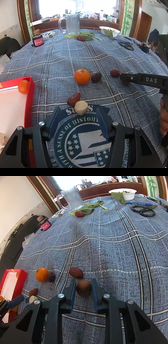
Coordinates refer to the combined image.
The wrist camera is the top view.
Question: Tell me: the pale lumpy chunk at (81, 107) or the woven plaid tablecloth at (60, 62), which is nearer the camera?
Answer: the pale lumpy chunk

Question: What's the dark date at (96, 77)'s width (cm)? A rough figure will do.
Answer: approximately 3 centimeters

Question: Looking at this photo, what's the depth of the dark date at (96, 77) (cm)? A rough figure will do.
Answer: approximately 17 centimeters

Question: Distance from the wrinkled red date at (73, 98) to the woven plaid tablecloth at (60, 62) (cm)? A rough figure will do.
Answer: approximately 14 centimeters

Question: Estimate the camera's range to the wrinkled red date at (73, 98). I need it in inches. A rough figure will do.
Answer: approximately 6 inches

